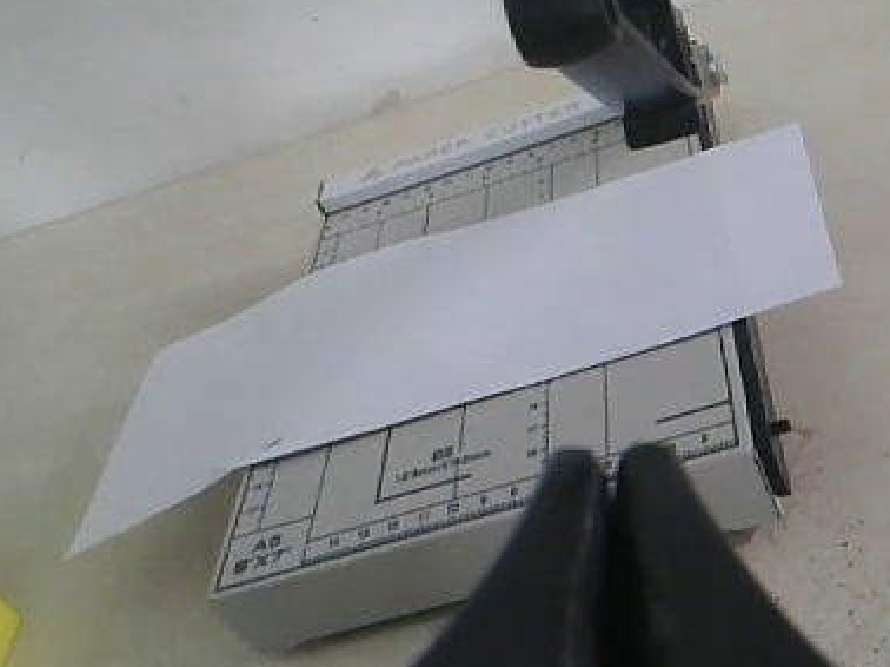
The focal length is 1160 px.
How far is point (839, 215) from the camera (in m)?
0.456
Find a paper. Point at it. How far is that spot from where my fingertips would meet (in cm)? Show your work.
Where the fingertips would meet: at (610, 524), depth ~ 12.0 cm
Paper: at (413, 328), depth ~ 43.0 cm
Ahead = object depth - fingertip depth = 43.0 - 12.0 = 31.0 cm
Right of the fingertips ~ -7.5 cm
Down from the fingertips ~ 1.0 cm
Straight-line distance = sqrt(ahead**2 + right**2 + down**2) = sqrt(31.0**2 + (-7.5)**2 + 1.0**2) = 31.9 cm
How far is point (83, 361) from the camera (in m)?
0.573
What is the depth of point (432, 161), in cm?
52.3
